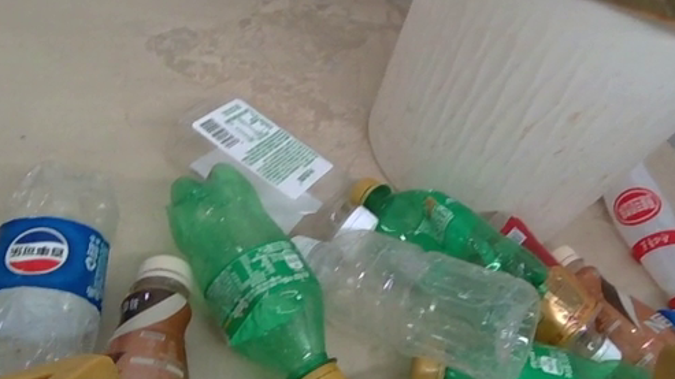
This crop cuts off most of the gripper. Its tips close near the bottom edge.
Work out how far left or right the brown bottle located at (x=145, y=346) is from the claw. Left by 11.2 cm.
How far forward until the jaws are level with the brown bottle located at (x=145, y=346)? ~12.3 cm.
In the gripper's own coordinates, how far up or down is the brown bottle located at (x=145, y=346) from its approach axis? Down by 11.1 cm.
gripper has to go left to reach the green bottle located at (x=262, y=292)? Yes.
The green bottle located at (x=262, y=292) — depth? ~28.5 cm.
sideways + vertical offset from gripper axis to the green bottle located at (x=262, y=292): Left by 6.3 cm, down by 10.7 cm.
